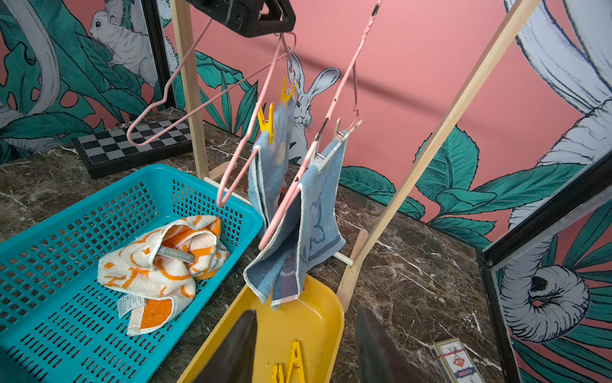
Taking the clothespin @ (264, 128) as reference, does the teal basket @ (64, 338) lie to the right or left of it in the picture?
Left
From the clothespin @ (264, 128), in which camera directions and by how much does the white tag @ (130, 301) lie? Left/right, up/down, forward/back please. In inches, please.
Left: 8.5 inches / down: 9.6 inches / forward: 1.3 inches
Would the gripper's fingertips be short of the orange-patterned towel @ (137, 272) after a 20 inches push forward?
No
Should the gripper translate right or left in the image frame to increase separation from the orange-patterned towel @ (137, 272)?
Right
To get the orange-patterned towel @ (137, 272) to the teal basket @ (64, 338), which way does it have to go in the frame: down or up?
Down
